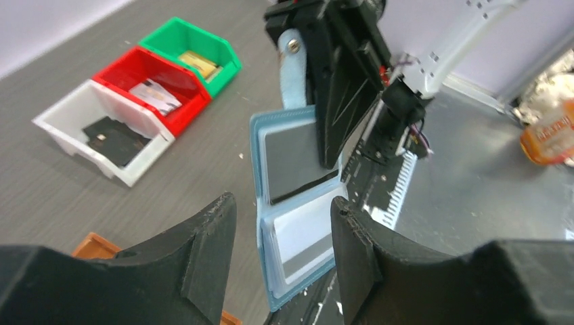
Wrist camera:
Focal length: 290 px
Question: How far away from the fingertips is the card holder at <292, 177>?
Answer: 0.074 metres

